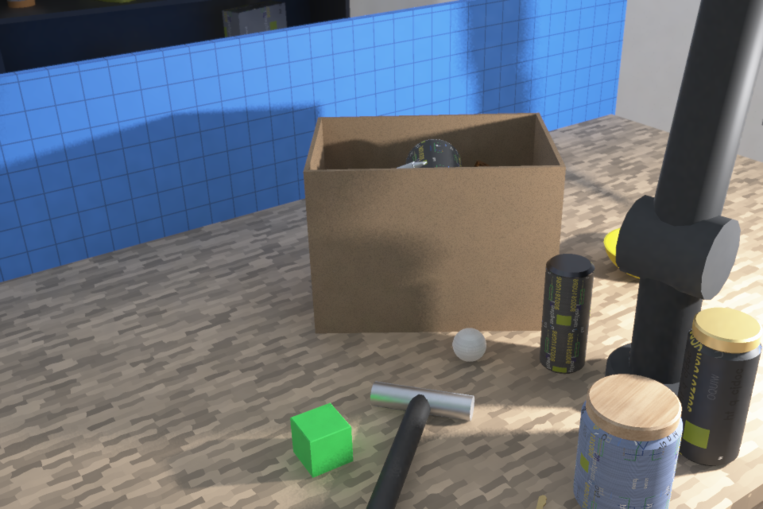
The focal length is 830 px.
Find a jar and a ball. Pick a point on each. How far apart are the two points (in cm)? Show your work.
Jar: pixel (627, 444), depth ≈ 70.8 cm
Ball: pixel (469, 344), depth ≈ 97.0 cm
Offset across the image ≈ 12.1 cm
Depth offset = 97.0 − 70.8 = 26.2 cm
Straight-line distance = √(offset across the image² + depth offset²) = √(12.1² + 26.2²) = 28.9 cm
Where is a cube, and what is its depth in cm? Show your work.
Location: (322, 440)
Edges: (311, 409), (333, 468)
Size in the image = √((333 − 311)² + (468 − 409)²) = 63 px
True size ≈ 6.2 cm
Depth = focal length × true size ÷ size in the image = 830 × 6.2 ÷ 63 = 81.7 cm
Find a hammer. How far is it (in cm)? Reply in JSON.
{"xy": [410, 431], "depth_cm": 84.4}
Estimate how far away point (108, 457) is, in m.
0.858
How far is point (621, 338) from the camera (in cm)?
102.9
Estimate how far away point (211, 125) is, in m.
1.294
